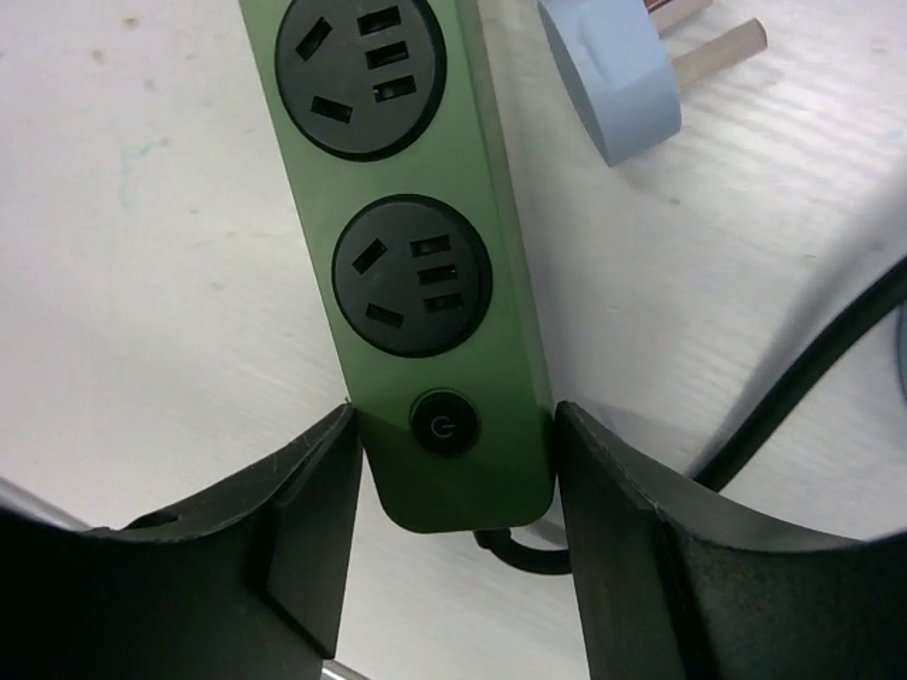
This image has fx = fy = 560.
the green power strip @ [379, 91] z distance from camera - 10 cm.
the green power strip @ [379, 91] horizontal side vs hand - Left.
